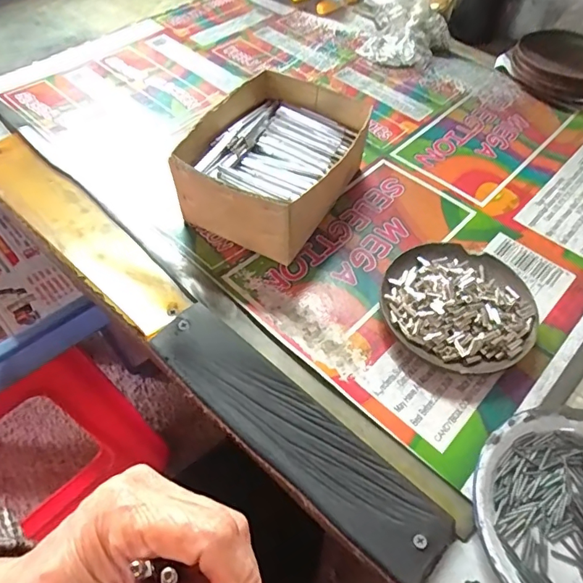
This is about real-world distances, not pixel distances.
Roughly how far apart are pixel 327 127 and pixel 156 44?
11.69 inches

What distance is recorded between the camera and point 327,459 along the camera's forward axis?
0.985 feet

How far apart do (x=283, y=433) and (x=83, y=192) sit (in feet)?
0.979

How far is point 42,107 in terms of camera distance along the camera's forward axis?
0.515m

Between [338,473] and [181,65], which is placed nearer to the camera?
[338,473]

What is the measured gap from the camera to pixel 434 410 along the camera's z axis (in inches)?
12.80

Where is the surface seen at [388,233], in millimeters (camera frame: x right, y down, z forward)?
(87, -51, 423)

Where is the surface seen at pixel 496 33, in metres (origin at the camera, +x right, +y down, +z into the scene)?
(0.277, -0.348, 0.642)

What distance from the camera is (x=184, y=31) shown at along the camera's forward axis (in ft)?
1.999

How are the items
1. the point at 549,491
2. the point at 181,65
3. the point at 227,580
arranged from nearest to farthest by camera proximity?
the point at 227,580 → the point at 549,491 → the point at 181,65

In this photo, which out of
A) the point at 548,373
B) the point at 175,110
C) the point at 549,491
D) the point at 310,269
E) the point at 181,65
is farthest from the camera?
the point at 181,65

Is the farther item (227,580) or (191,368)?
(191,368)

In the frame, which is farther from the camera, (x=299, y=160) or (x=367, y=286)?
(x=299, y=160)

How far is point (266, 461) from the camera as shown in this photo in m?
0.302

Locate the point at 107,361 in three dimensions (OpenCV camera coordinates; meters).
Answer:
(-0.403, 0.153, 1.040)

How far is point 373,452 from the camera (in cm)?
30.1

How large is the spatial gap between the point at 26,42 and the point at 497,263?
2.053 feet

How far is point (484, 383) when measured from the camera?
34.0 centimetres

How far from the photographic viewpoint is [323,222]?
42.7 centimetres

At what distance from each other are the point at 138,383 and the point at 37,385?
1.620 ft

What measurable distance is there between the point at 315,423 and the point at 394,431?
53 millimetres

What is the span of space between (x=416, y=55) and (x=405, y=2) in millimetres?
71

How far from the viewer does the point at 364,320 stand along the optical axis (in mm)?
368
